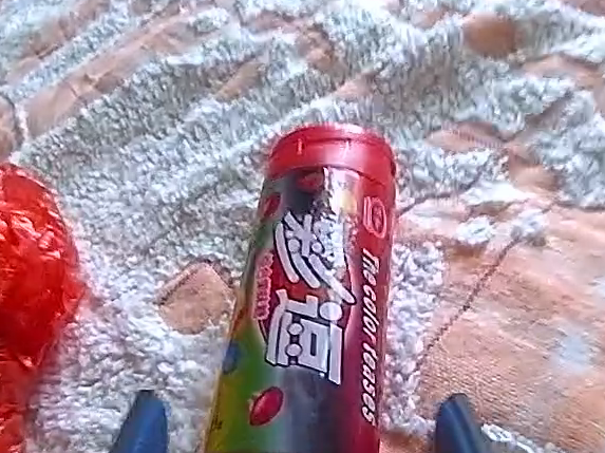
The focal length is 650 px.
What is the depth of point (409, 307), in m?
0.153
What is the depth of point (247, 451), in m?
0.111
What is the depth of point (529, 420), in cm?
12.3
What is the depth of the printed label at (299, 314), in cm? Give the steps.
True span ≈ 3.0 cm
Endpoints: (238, 309), (381, 322)
Apparent span = √((381 - 238)² + (322 - 309)²) = 144 px
Depth = focal length · true span / apparent span = 650 · 3.0 / 144 = 13.5 cm
